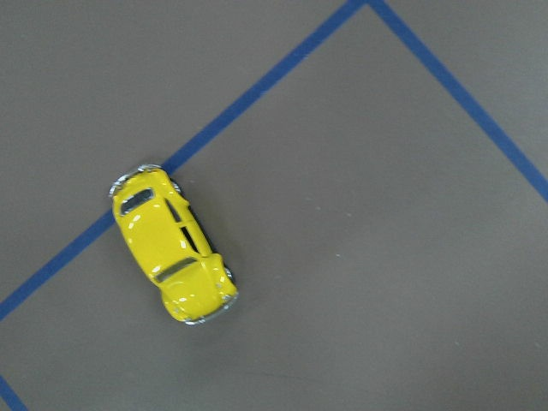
In this image, is the yellow beetle toy car seen at column 171, row 247 narrower than 3 cm? Yes or no?
Answer:
No.
Along its longest axis, how long is the yellow beetle toy car seen at column 171, row 247?
Answer:
11.0 cm.
Estimate how far from the lens the yellow beetle toy car seen at column 171, row 247 is.
Answer:
23.8 cm.
